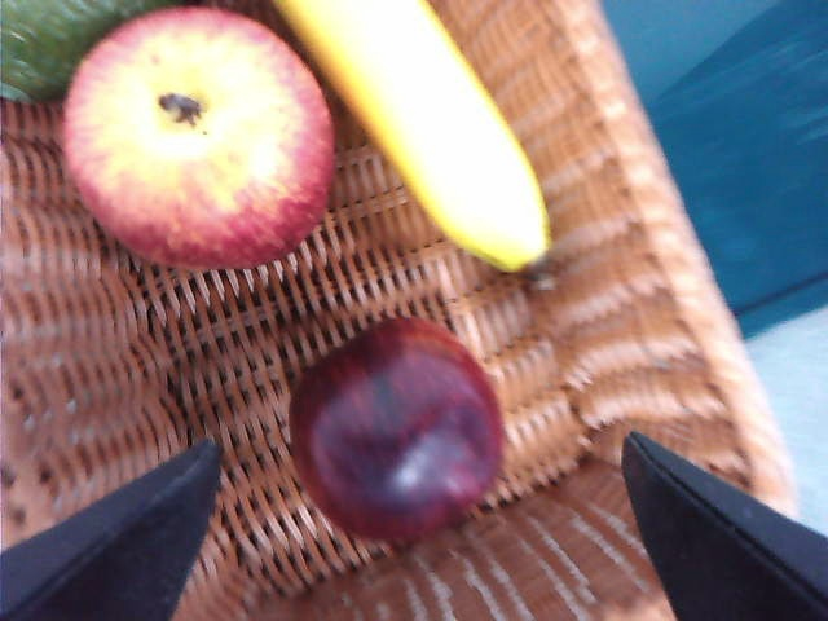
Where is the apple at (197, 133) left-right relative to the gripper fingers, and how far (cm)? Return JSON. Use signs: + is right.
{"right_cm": -5.6}
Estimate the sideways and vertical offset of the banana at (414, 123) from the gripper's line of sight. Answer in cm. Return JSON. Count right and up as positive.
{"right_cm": -0.4, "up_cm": 6.2}
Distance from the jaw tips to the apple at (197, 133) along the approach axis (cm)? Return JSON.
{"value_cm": 4.3}
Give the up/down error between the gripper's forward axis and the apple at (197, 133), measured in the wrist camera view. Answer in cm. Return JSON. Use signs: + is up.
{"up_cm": 6.1}
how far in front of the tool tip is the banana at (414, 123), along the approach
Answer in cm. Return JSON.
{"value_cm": 8.0}
